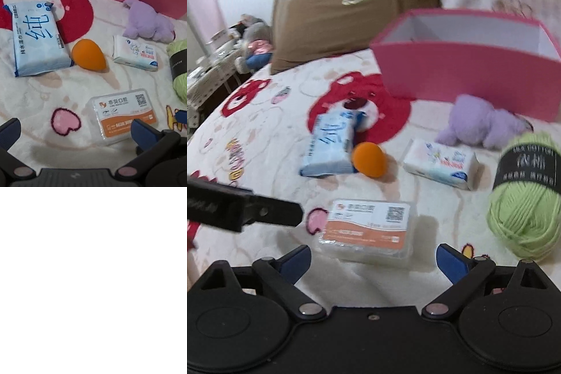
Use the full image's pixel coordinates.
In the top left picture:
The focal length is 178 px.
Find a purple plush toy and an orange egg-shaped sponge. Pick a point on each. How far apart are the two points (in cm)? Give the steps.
Purple plush toy: pixel (149, 21), depth ≈ 29.2 cm
Orange egg-shaped sponge: pixel (88, 54), depth ≈ 24.2 cm
Gap across the image ≈ 13.7 cm
Depth gap = 29.2 - 24.2 = 5.0 cm
Distance = √(gap across the image² + depth gap²) = √(13.7² + 5.0²) = 14.6 cm
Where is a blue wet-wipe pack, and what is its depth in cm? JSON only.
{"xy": [38, 41], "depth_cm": 23.8}
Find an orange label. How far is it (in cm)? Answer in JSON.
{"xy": [122, 118], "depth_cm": 20.4}
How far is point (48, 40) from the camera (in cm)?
24.3
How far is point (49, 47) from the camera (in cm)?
24.0
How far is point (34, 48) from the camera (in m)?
0.23
